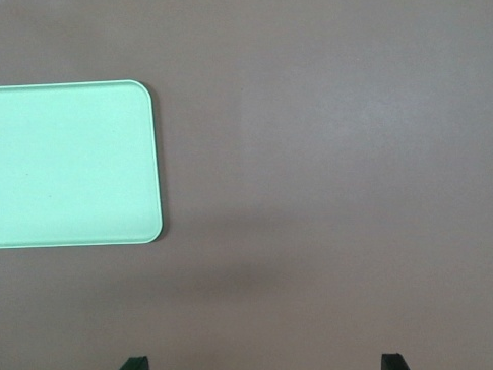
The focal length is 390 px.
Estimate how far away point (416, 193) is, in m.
0.646
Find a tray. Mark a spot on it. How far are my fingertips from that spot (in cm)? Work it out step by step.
Where the fingertips would meet: at (266, 360), depth ≈ 16.4 cm
Tray: at (60, 157), depth ≈ 65.0 cm
Forward = object depth - fingertip depth = 65.0 - 16.4 = 48.6 cm
Right of the fingertips ≈ -37.5 cm
Down from the fingertips ≈ -16.0 cm
Distance = √(forward² + right² + down²) = √(48.6² + (-37.5)² + (-16.0)²) = 63.4 cm
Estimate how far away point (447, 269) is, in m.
0.664
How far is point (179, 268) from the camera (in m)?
0.678
